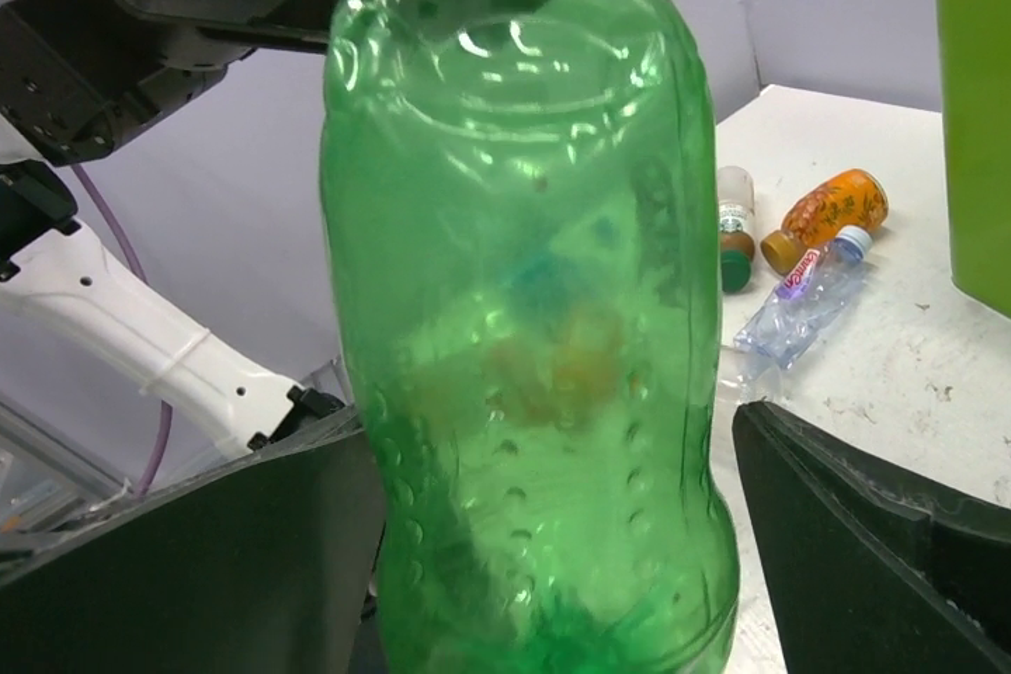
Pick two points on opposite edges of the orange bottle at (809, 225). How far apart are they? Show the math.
Physical size ≈ 12.4 cm
Edges: (761, 250), (882, 189)
Size in pixels = √((882 − 761)² + (250 − 189)²) = 136 px
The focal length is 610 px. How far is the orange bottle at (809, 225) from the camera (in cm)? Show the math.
Depth = focal length × physical size ÷ size in pixels = 610 × 12.4 ÷ 136 = 55.6 cm
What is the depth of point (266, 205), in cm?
67.5
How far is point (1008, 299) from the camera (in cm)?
47.1
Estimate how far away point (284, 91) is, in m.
0.638
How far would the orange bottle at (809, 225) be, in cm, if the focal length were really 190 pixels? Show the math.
Depth = focal length × physical size ÷ size in pixels = 190 × 12.4 ÷ 136 = 17.3 cm
